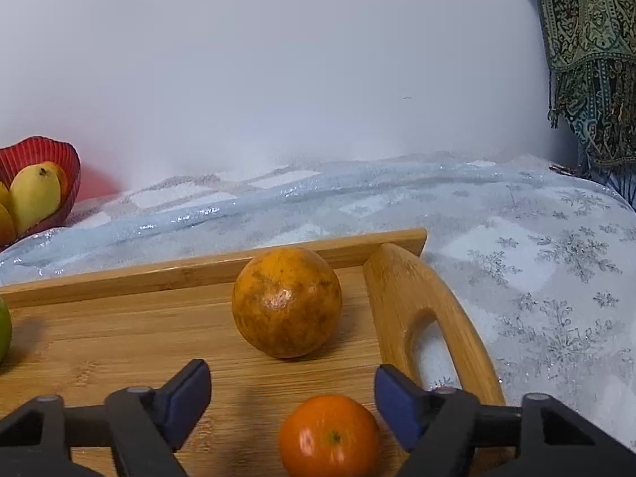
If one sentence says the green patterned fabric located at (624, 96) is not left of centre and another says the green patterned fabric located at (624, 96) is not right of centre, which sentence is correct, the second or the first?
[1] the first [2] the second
1
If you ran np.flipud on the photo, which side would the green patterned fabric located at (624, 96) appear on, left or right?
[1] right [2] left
1
